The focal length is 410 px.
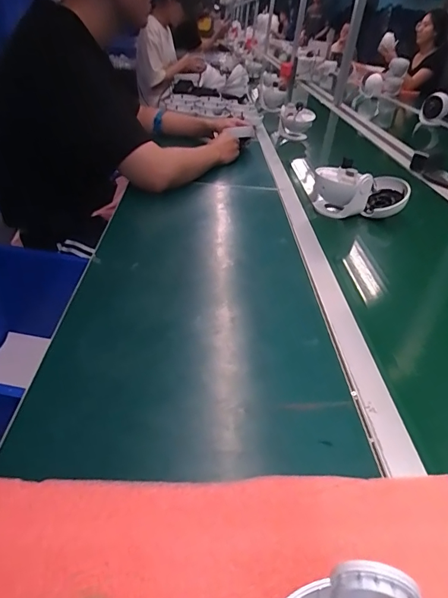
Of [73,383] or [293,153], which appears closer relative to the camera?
[73,383]

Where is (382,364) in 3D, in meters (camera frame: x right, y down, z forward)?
(0.514, 0.212, 1.332)

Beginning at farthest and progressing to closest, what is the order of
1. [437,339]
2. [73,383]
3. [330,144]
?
[330,144] > [437,339] > [73,383]

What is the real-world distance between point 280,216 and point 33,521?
0.663 meters

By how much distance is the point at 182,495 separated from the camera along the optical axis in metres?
0.336

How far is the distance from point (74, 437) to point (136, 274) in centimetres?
27.9

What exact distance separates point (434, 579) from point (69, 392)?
359 millimetres

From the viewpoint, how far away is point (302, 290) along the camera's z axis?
59.8 centimetres

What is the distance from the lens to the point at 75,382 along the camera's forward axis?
446 mm

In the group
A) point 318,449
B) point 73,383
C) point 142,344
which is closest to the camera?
point 318,449

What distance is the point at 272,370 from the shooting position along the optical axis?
49.3 centimetres

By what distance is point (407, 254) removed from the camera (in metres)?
1.162

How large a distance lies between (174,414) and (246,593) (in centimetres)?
18.0

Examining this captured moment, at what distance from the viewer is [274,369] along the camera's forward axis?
0.494m

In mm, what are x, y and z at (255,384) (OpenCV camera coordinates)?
(37, 99, 473)

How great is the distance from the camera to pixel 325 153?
2200 millimetres

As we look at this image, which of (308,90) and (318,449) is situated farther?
(308,90)

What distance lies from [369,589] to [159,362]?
33.2 cm

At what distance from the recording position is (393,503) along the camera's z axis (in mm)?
339

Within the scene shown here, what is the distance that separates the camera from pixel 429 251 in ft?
3.625

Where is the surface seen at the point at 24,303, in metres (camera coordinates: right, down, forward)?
(-0.484, 0.011, 1.000)

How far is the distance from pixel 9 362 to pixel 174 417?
87.3 centimetres

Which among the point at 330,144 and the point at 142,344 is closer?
the point at 142,344
